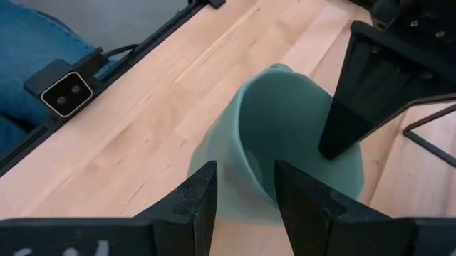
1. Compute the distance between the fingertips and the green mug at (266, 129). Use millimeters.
around 80 mm
